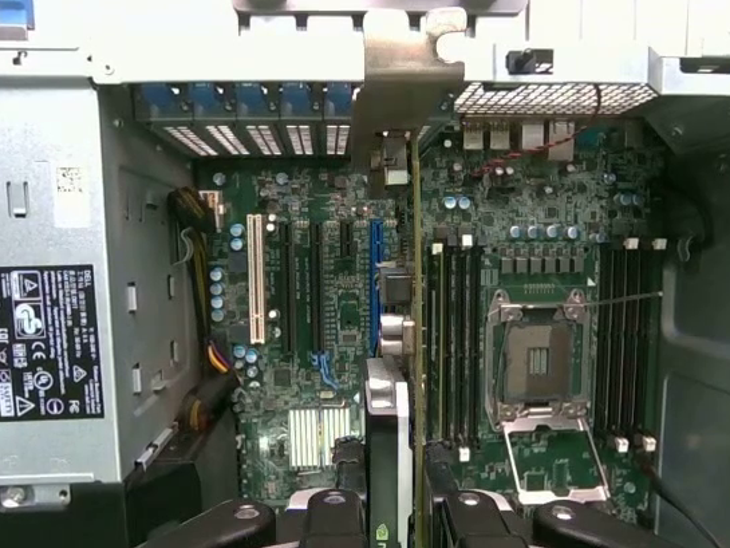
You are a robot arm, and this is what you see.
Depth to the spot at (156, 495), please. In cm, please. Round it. About 23 centimetres.
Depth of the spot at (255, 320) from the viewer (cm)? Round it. About 35 centimetres.
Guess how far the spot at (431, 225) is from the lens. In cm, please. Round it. About 37 centimetres.
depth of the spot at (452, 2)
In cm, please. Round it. About 38 centimetres.
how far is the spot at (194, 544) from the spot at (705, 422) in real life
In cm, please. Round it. About 36 centimetres.
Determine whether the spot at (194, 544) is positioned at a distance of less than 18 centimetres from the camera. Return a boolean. True
